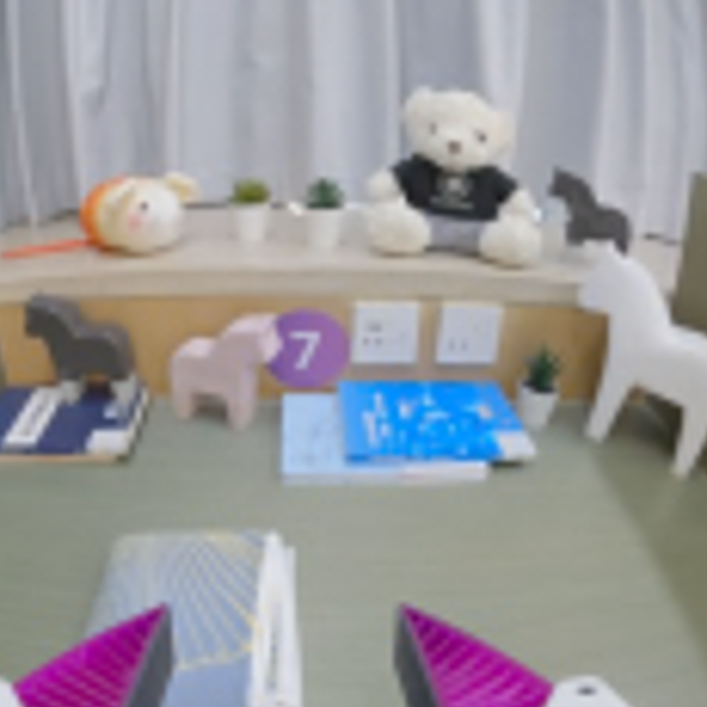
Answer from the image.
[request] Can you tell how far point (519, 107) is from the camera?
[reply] around 0.990 m
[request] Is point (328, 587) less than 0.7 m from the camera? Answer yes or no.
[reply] yes
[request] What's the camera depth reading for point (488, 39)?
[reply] around 0.919 m
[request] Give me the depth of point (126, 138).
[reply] around 1.015 m
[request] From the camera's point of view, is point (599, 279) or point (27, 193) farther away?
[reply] point (27, 193)
